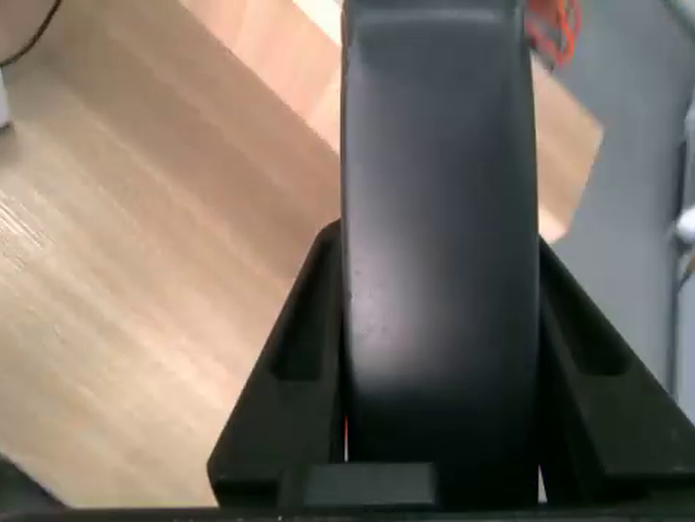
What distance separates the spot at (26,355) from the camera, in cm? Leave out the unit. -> 39.4
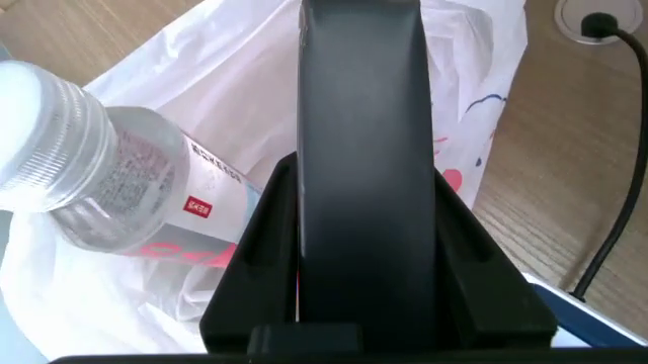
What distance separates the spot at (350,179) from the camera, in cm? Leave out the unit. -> 8.5
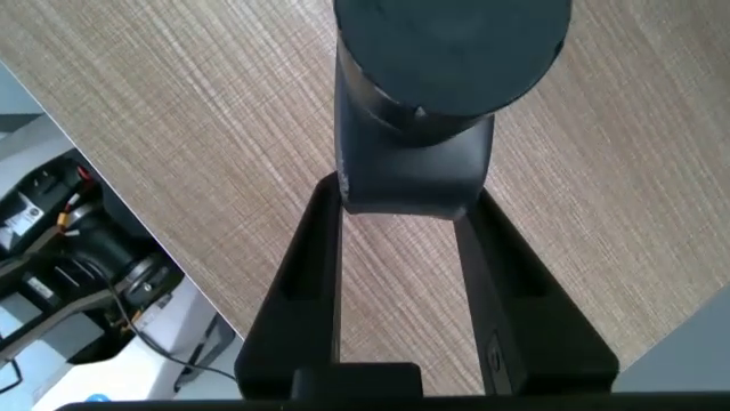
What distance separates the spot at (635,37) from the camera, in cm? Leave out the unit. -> 18.9
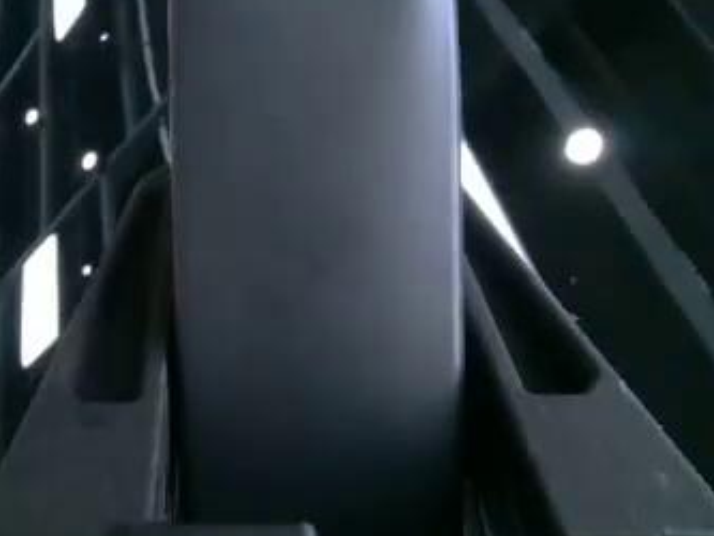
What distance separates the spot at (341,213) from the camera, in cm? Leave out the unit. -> 8.1
